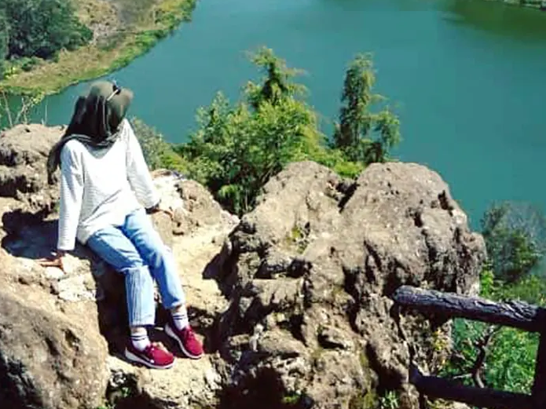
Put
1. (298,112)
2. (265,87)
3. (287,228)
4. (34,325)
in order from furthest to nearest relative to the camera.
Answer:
(265,87) > (298,112) > (287,228) > (34,325)

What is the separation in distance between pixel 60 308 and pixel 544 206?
90.8 ft

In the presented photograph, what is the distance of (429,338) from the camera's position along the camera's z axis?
531 cm

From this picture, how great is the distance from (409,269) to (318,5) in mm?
50555

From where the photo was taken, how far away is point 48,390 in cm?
464

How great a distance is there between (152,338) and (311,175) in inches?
56.3

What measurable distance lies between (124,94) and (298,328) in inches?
55.5

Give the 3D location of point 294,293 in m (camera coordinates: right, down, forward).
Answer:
(0.10, 0.41, 4.93)

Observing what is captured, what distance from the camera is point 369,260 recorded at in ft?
16.5

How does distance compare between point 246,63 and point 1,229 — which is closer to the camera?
point 1,229

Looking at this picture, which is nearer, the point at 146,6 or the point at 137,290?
the point at 137,290

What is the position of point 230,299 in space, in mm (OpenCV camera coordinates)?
(-207, 462, 5279)

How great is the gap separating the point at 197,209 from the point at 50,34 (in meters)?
44.9

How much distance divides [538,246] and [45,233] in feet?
71.8

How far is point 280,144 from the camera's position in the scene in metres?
14.8

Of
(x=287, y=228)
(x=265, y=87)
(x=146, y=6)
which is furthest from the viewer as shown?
(x=146, y=6)

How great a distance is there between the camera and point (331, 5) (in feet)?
179

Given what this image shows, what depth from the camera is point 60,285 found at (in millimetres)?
5048

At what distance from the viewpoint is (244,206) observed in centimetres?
1055

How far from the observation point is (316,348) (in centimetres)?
479

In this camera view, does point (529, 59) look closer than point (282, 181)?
No

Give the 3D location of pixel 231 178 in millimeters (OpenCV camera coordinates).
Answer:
(-476, -297, 12333)

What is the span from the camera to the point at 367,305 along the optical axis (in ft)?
16.3
